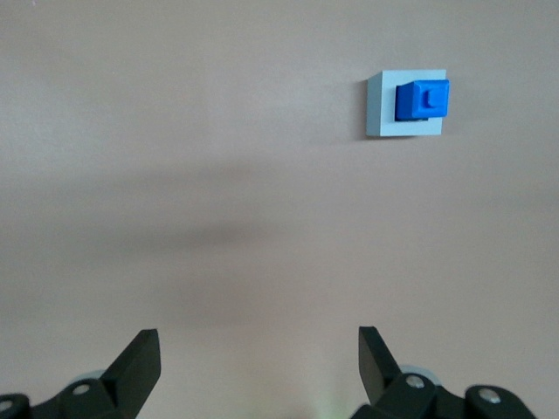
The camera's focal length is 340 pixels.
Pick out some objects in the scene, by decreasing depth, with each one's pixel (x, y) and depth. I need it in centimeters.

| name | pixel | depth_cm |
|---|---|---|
| blue plastic block | [382, 87] | 47.7 |
| blue plastic block | [417, 99] | 43.5 |

